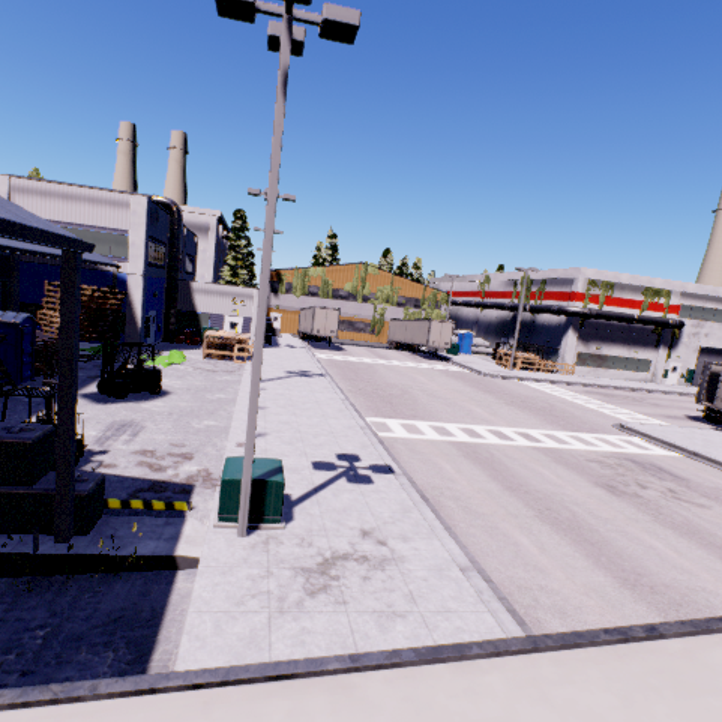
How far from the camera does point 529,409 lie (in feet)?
96.9

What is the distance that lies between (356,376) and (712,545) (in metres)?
23.6

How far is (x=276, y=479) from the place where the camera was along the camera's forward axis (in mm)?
10030

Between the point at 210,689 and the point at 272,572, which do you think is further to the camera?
the point at 272,572

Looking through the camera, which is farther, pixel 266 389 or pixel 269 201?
pixel 266 389

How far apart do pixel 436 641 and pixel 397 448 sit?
10.8 m

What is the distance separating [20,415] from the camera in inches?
623

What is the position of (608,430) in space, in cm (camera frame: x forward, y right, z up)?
(2622, 1325, -375)

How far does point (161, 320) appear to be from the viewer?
3886cm

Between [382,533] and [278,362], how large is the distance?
24711 millimetres

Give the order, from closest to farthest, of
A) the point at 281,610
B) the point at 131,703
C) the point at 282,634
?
the point at 131,703 < the point at 282,634 < the point at 281,610

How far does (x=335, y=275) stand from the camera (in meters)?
62.3

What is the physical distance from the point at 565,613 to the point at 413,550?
298cm

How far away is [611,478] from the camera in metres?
17.7

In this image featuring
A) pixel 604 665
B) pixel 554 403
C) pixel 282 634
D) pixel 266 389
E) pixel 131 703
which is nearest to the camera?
pixel 131 703

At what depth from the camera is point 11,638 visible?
7.02 meters

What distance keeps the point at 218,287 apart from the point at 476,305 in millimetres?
41029

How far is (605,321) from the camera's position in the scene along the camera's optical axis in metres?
51.3

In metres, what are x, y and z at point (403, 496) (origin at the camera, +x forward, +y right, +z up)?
(12.81, 1.11, -3.63)

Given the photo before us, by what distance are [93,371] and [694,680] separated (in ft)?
88.6

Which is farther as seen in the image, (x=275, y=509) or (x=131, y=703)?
(x=275, y=509)

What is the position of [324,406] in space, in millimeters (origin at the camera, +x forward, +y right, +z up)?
(22260, -1711, -2123)

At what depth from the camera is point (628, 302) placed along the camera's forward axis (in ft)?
169
